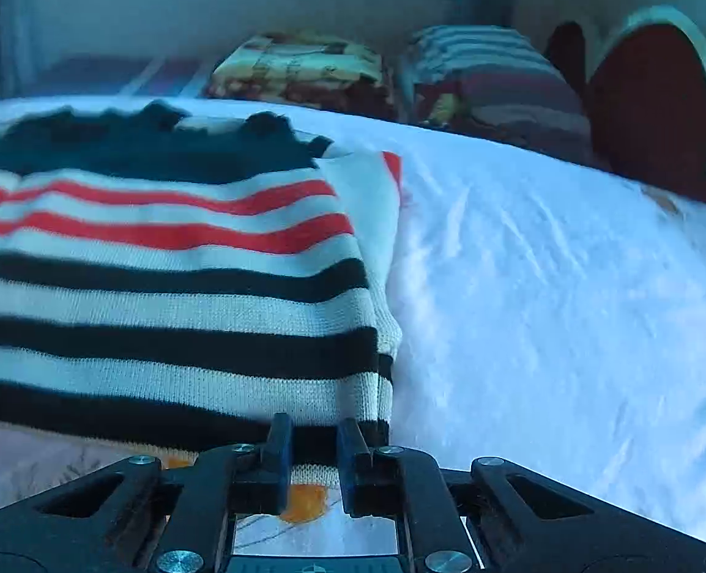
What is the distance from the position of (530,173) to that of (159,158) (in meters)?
0.348

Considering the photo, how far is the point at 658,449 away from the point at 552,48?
1.904 m

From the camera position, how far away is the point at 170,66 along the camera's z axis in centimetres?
141.5

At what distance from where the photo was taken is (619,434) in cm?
19.8

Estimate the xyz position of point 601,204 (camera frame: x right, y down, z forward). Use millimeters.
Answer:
(260, -89, 419)

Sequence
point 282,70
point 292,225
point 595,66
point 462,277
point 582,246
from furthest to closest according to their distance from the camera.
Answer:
point 595,66 → point 282,70 → point 582,246 → point 462,277 → point 292,225

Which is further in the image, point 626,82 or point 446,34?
point 446,34

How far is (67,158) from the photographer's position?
0.891 ft

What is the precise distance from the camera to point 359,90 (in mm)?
1132

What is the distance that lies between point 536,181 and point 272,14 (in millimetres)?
1517

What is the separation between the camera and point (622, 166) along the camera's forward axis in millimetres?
1239

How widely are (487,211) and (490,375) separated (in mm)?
171

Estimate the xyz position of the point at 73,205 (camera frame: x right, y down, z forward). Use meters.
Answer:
(-0.152, -0.047, 0.213)

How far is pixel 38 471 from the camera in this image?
0.125m

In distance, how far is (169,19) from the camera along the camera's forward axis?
1.441 meters

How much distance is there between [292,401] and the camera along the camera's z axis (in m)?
0.143

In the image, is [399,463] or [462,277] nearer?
[399,463]

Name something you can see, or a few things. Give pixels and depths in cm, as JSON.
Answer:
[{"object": "sweater", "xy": [101, 277], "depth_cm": 16.4}]
